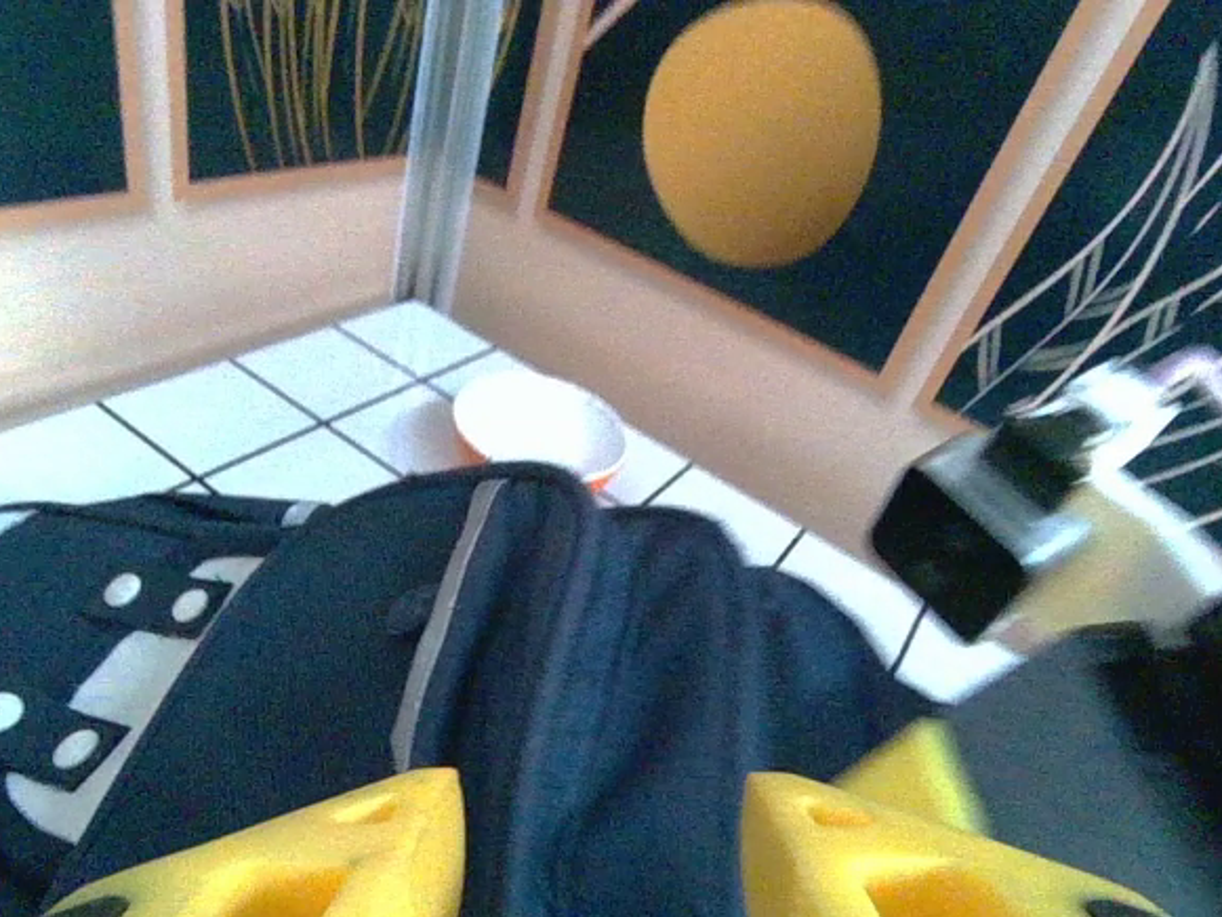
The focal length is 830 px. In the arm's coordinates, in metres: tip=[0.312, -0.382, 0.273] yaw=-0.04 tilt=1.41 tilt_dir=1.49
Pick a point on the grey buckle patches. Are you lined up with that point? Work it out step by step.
Grey buckle patches: pixel (78, 747)
Spot straight below the gripper: below the image
Gap right in the image ≈ -0.133 m
Gap up in the image ≈ 0.126 m
Image right, in the arm's axes = (cos(yaw), sin(yaw)) = (cos(-0.04), sin(-0.04)) = (0.999, -0.040)
Image up, in the arm's axes = (-sin(yaw), cos(yaw)) = (0.040, 0.999)
Move = gap right · image right + gap up · image up = -0.133 · (0.999, -0.040) + 0.126 · (0.040, 0.999) = (-0.128, 0.131) m
Goal = tip + move = (0.312, -0.382) + (-0.128, 0.131) = (0.184, -0.251) m
Distance to move = √((-0.128)² + 0.131²) = 0.183 m
Lined up (within 0.02 m)? 0.183 ≥ 0.02, so no
